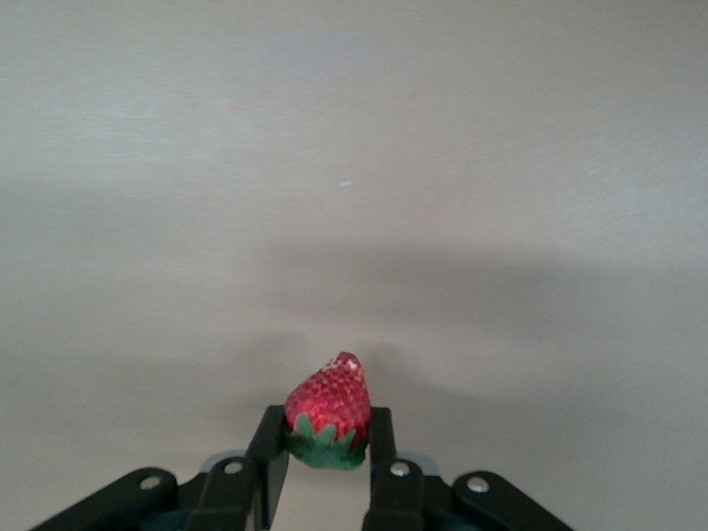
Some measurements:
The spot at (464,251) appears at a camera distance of 7.5 inches.
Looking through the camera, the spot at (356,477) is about 8.1 inches away.
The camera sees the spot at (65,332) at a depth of 7.8 inches.
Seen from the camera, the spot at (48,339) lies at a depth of 7.8 inches.
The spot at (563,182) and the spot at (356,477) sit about 6.2 inches from each other.
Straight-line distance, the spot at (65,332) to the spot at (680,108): 10.9 inches.
